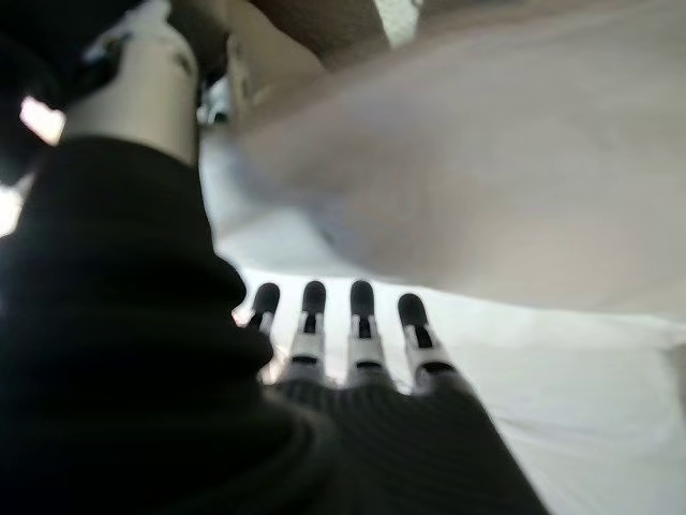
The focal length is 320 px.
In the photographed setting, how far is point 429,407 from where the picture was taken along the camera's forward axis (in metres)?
0.079

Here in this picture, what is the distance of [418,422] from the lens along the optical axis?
7.5 centimetres

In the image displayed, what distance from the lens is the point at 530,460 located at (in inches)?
18.80

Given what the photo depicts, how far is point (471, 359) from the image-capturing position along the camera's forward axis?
452 millimetres
